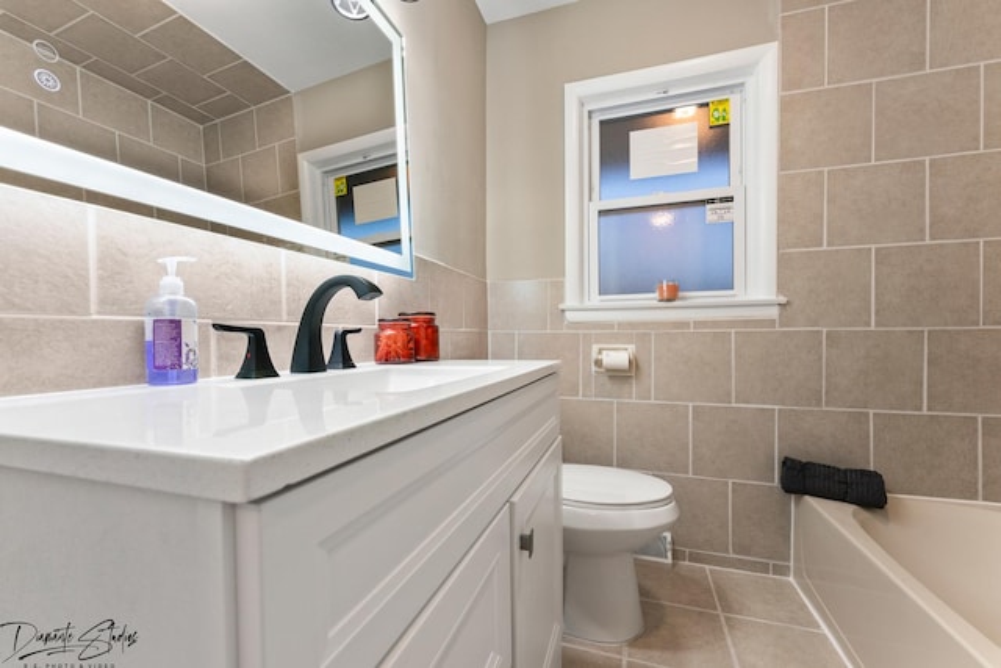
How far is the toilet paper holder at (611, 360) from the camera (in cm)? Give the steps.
Opposite edges: (591, 360), (636, 360)
Real size ≈ 18.4 cm
Size in the image = 636 - 591 = 45 px
Focal length ≈ 410 px
Distance = focal length * real size / size in the image = 410 * 18.4 / 45 = 167.6 cm
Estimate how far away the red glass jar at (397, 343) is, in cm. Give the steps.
Opposite edges: (394, 318), (394, 364)
Real size ≈ 12.2 cm
Size in the image = 364 - 318 = 46 px
Distance = focal length * real size / size in the image = 410 * 12.2 / 46 = 108.7 cm
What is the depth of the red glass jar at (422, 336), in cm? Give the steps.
Opposite edges: (419, 311), (419, 361)
Real size ≈ 14.2 cm
Size in the image = 361 - 311 = 50 px
Distance = focal length * real size / size in the image = 410 * 14.2 / 50 = 116.4 cm
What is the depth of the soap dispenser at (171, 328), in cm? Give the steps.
Opposite edges: (172, 256), (172, 385)
Real size ≈ 19.2 cm
Size in the image = 385 - 256 = 129 px
Distance = focal length * real size / size in the image = 410 * 19.2 / 129 = 61.0 cm
